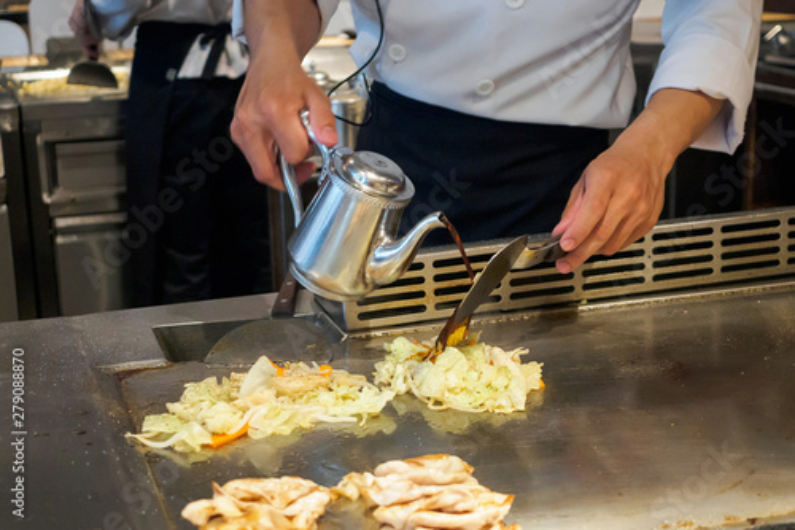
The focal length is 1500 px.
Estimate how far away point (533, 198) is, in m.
1.706
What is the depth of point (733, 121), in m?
1.566
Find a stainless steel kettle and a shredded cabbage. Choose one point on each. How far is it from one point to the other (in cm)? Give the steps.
Stainless steel kettle: at (353, 223), depth ≈ 134.7 cm
Shredded cabbage: at (261, 405), depth ≈ 135.6 cm
Gap in the image plane ≈ 18.4 cm
Depth gap = 135.6 − 134.7 = 0.9 cm
Distance = √(gap in the image plane² + depth gap²) = √(18.4² + 0.9²) = 18.4 cm
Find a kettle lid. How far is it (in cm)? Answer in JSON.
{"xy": [372, 174], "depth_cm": 133.0}
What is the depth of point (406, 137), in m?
1.715
